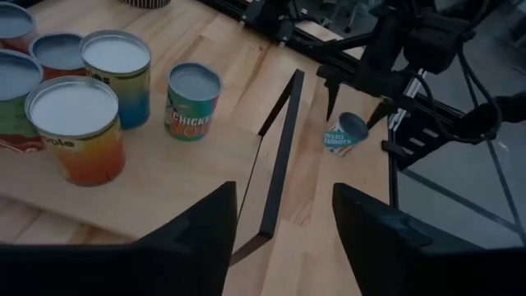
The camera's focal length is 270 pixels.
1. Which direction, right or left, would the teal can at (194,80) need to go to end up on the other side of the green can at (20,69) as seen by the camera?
left
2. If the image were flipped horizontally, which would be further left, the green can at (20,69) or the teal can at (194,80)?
the teal can
